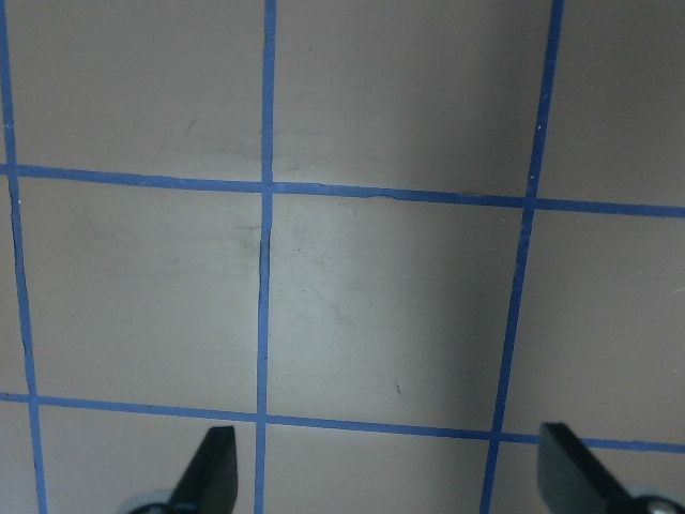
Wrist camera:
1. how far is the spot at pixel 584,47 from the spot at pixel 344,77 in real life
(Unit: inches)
Roughly 8.1 in.
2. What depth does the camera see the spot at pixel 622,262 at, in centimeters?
I'd say 45.9 cm.
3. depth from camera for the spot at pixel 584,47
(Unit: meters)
Close to 0.418 m.
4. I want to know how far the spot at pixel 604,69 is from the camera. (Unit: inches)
It's 16.6 in away.
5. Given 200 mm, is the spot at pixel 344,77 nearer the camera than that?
no
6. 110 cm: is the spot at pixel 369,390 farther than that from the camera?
no
